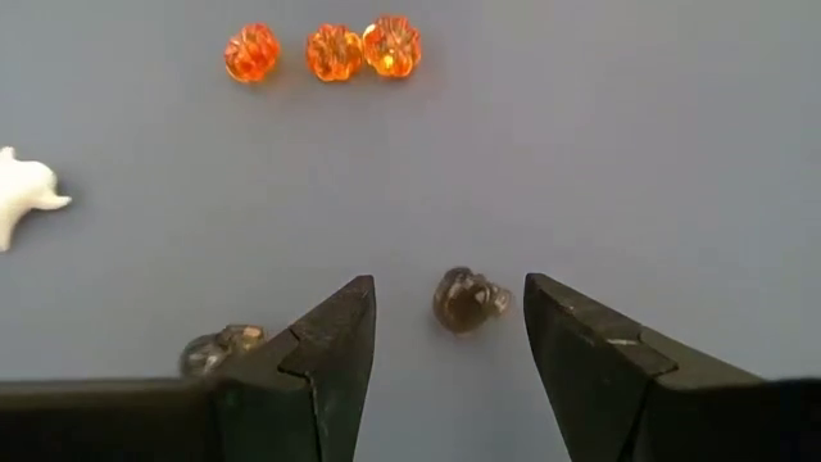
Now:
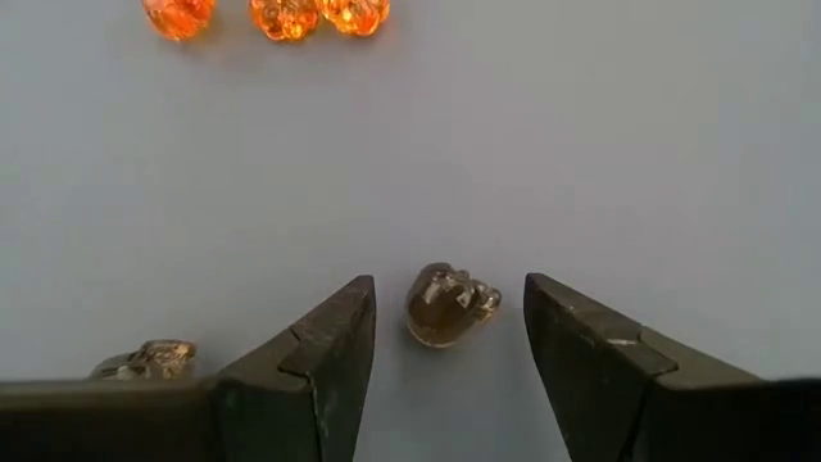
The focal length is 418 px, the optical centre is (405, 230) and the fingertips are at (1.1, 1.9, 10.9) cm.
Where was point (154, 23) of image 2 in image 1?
[230, 69]
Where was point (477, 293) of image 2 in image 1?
[492, 292]
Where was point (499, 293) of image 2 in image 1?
[509, 292]
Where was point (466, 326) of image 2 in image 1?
[482, 319]
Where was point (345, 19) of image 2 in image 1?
[386, 63]
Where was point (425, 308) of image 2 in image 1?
[450, 303]
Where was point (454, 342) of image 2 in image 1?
[472, 331]
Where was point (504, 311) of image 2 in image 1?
[513, 307]
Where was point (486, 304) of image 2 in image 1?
[499, 301]
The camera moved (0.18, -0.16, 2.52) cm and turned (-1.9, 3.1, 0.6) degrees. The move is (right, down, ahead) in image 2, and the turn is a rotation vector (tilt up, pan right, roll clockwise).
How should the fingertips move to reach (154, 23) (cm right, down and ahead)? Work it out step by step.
In image 1: (230, 69)
Lens distortion: small
Without the rotation = (230, 69) rotated by (1.9, -3.1, -0.6) degrees = (198, 51)
Parallax in x = 198 - 154 = 44 px
Pixels from centre = 198 - 405 = -207 px
Depth = (focal length · move right - pixels from centre · move ahead) / parallax = (418 · 0.18 - (-207) · 2.52) / 44 = (75.24 - (-521.64)) / 44 = 596.88 / 44 = 13.6 cm
Right of the camera = (x - centre x) · depth / focal length = (154 - 405) · 13.6 / 418 = -8.2 cm
Down from the camera = (y - centre y) · depth / focal length = (23 - 230) · 13.6 / 418 = -6.7 cm
From the fingertips = (right, down, depth) - fingertips = (-8.2, -6.7, 13.6) - (1.1, 1.9, 10.9) = (-9.3, -8.6, 2.7) cm
Is that point where the fingertips would close? no
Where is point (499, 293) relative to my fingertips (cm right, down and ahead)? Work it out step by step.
In image 1: (509, 292)
Lens distortion: small
Without the rotation = (509, 292) rotated by (1.9, -3.1, -0.6) degrees = (485, 276)
Parallax in y = 276 - 293 = -17 px
Pixels from centre = 276 - 230 = 46 px
Depth = (focal length · move down - pixels from centre · move ahead) / parallax = (418 · (-0.16) - 46 · 2.52) / (-17) = (-66.88 - 115.92) / (-17) = -182.8 / (-17) = 10.8 cm
Right of the camera = (x - centre x) · depth / focal length = (499 - 405) · 10.8 / 418 = 2.4 cm
Down from the camera = (y - centre y) · depth / focal length = (293 - 230) · 10.8 / 418 = 1.6 cm
From the fingertips = (right, down, depth) - fingertips = (2.4, 1.6, 10.8) - (1.1, 1.9, 10.9) = (1.3, -0.3, -0.1) cm
Is that point where the fingertips would close? yes
